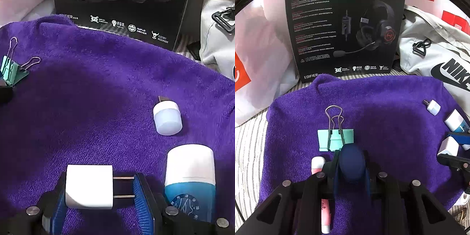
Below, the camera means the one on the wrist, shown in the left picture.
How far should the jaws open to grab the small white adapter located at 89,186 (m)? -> 0.028 m, roughly.
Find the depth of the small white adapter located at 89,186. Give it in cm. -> It's roughly 10.0 cm from the lens.
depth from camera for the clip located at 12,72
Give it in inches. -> About 6.7 in from the camera.
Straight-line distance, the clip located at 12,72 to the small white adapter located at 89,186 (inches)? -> About 6.1 in, straight-line.
